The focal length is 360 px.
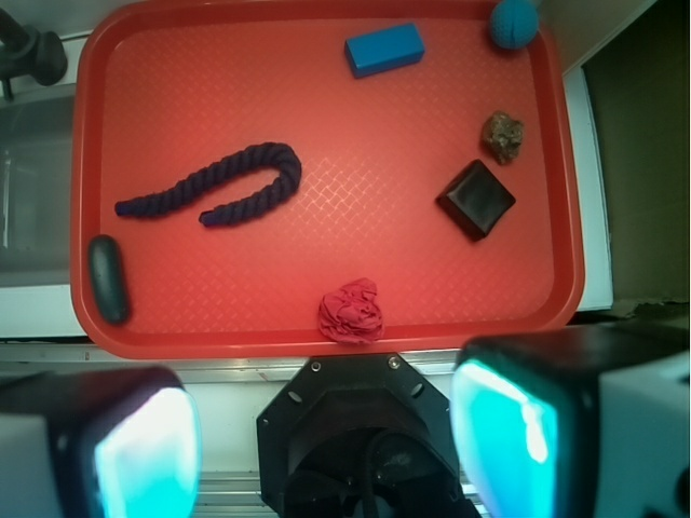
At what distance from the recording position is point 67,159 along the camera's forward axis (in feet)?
1.039

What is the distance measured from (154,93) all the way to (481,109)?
0.964 feet

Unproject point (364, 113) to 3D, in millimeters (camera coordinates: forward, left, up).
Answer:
(311, -32, 132)

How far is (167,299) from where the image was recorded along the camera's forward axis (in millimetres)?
301

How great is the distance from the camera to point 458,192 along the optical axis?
0.290 meters

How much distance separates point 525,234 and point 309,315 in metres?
0.201

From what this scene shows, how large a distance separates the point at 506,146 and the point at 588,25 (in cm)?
11.9

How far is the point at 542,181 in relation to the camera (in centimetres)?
30.9

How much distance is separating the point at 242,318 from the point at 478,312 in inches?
7.91

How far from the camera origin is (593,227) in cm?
31.2

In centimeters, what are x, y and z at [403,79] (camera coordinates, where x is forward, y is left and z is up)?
(31.4, -6.7, 16.6)

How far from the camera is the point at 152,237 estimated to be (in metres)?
0.304

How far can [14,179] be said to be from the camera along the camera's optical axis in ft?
1.041

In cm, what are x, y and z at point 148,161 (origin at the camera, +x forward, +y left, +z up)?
(30.8, 15.9, 9.1)

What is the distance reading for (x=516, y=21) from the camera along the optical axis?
11.22 inches

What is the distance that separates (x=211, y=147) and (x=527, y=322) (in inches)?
12.31

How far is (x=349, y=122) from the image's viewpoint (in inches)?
12.21

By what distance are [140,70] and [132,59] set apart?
0.60 inches
